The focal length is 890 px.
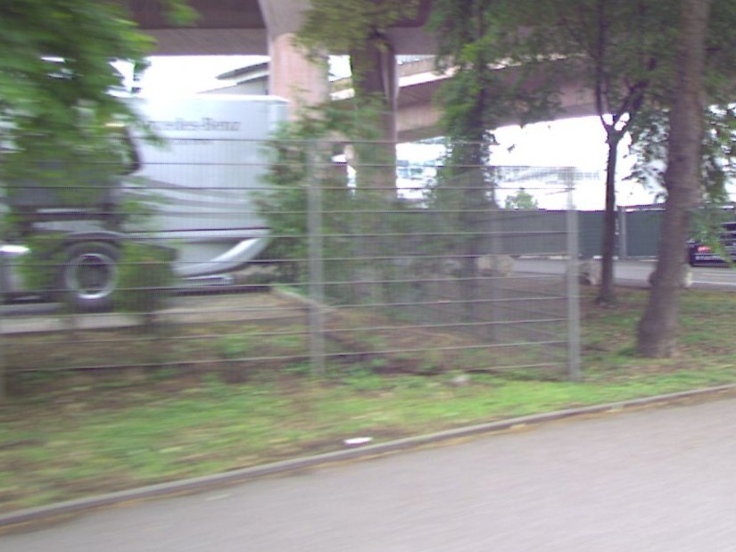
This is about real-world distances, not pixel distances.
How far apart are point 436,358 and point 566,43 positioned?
11.9 meters

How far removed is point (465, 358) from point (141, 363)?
276 cm

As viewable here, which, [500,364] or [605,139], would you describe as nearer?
[500,364]

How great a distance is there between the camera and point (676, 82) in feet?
34.4

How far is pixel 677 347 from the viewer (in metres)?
11.1

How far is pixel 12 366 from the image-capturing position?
24.2ft

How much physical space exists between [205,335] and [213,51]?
4075 centimetres

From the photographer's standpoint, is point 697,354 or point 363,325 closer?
point 363,325

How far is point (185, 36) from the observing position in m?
43.8

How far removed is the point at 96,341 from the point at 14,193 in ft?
4.58

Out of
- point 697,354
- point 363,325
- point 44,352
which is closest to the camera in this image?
point 44,352

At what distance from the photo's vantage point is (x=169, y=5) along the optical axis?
6.12 meters

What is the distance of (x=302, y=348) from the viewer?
786cm

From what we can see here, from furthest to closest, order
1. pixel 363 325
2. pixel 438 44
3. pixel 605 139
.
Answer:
1. pixel 438 44
2. pixel 605 139
3. pixel 363 325

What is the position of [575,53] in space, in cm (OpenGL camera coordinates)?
(449, 460, -1849)

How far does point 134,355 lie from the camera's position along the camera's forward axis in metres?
7.57

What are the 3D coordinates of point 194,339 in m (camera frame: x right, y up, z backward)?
(-1.46, -0.51, -7.93)

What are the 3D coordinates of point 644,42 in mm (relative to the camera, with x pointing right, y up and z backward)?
(5366, 4359, -16484)

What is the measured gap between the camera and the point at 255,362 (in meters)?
7.72

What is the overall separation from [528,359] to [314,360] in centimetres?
197

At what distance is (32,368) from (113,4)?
2.81m

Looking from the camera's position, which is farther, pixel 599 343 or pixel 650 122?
pixel 650 122

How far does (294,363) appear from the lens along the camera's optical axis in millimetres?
7698
